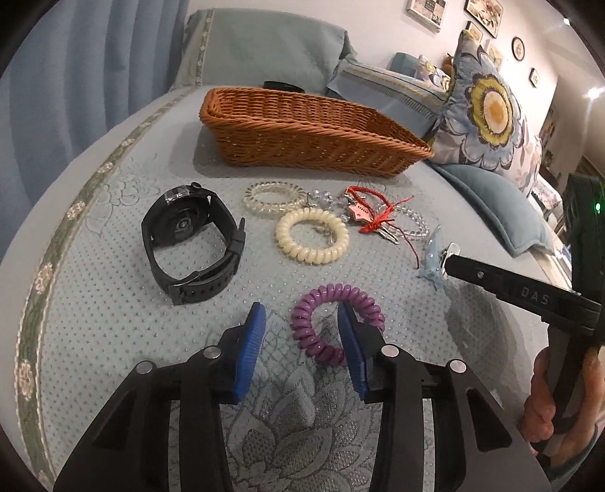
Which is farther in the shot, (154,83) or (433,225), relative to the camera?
(154,83)

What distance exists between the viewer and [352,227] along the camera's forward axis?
0.651 feet

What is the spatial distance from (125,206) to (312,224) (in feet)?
0.554

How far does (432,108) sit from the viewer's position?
46.4cm

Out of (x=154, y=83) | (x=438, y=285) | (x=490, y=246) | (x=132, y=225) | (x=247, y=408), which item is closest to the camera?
(x=247, y=408)

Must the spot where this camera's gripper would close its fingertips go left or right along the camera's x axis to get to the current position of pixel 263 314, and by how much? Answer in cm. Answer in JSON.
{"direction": "left", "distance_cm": 1.9}

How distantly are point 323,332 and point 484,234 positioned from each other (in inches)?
13.01

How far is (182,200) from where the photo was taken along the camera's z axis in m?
0.122

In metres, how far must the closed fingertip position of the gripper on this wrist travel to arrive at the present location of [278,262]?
0.039

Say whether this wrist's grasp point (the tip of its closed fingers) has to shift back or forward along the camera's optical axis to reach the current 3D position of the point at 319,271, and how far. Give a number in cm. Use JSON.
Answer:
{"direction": "forward", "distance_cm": 2.7}

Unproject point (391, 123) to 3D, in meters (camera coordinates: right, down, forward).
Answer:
(0.145, -0.205, 0.318)

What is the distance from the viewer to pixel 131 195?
0.172 m

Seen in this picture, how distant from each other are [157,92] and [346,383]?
43.33 inches

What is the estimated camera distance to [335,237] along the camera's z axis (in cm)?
17.8

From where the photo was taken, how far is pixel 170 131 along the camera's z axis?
287 mm

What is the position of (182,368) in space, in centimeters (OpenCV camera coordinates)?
(-4.1, 4.0, 6.4)

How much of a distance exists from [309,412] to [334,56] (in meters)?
1.309

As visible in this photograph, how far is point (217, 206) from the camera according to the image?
14.4 cm

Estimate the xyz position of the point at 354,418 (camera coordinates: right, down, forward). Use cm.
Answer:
(2.7, 8.6, 9.5)

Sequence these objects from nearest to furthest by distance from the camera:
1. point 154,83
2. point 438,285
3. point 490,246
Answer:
point 438,285
point 490,246
point 154,83

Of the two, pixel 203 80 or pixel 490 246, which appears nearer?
pixel 490 246

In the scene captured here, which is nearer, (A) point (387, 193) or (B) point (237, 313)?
(B) point (237, 313)

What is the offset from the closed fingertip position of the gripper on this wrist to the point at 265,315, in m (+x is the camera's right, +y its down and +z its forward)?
(-0.019, -0.001, -0.012)

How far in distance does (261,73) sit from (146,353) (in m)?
1.150

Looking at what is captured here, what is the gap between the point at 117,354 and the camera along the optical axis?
0.284 ft

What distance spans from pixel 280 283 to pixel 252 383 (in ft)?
0.212

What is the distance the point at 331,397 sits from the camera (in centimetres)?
10.1
